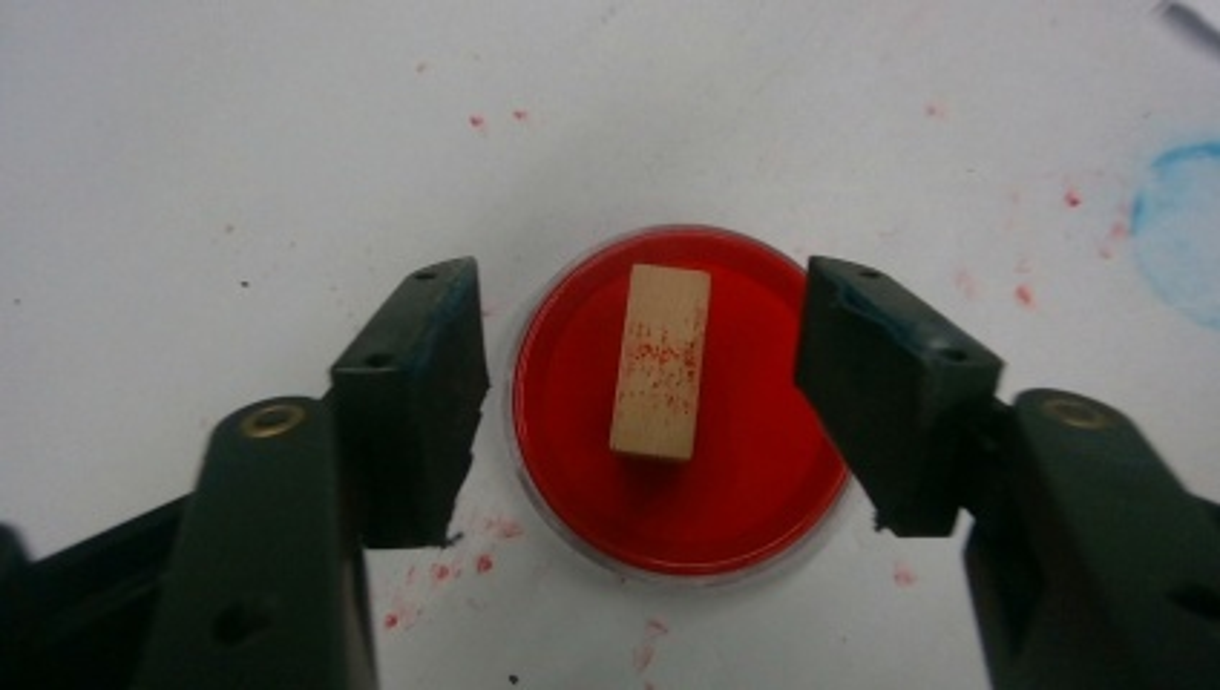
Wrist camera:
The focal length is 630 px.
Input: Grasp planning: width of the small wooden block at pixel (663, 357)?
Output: roughly 1.5 cm
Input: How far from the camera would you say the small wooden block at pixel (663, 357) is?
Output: roughly 11.4 cm
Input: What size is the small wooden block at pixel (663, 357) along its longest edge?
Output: roughly 3.5 cm
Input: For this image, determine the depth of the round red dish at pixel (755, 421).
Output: roughly 13.5 cm
